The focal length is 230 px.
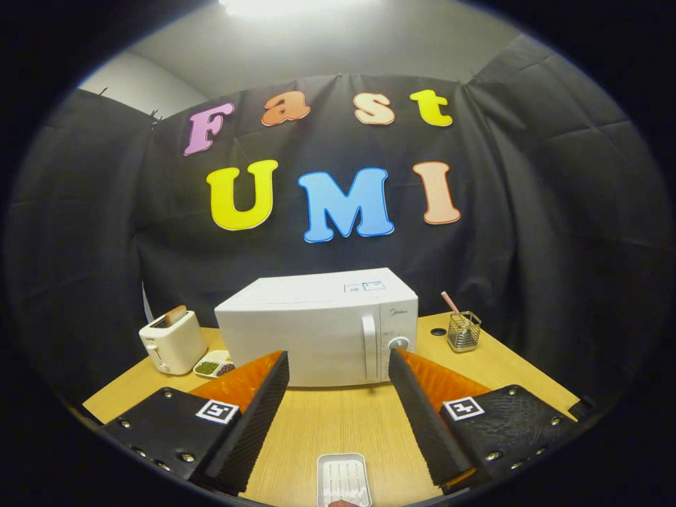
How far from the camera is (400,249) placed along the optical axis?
853mm

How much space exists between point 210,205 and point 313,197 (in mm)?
450

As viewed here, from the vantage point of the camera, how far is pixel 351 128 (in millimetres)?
832

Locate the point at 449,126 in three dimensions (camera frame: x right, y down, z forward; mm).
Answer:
(505, -675, 811)

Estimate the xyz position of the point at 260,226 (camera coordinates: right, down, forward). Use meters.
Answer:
(-0.301, -0.123, 0.862)

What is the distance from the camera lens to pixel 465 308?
2.676 ft

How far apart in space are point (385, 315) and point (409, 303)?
1.93 inches

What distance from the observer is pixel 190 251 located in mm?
854

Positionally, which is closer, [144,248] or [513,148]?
[513,148]

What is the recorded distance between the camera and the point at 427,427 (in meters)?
0.062

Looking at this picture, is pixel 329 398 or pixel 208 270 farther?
pixel 208 270

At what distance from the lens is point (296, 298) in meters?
0.437

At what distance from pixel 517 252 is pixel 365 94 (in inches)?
40.17

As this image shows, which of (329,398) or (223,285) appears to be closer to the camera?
(329,398)

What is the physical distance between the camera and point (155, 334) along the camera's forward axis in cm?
41.7

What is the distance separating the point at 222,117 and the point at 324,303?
3.690 feet

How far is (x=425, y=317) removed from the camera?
0.753 m

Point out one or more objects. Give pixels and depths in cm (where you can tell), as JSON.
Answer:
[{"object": "small white tray", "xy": [344, 479]}, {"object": "toaster", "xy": [173, 341], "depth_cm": 45.9}, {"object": "wooden table", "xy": [334, 430], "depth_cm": 29.6}, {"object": "wire holder", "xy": [463, 331]}, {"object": "microwave", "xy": [317, 328], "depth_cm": 39.7}, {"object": "small dish", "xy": [215, 365], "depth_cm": 51.8}]
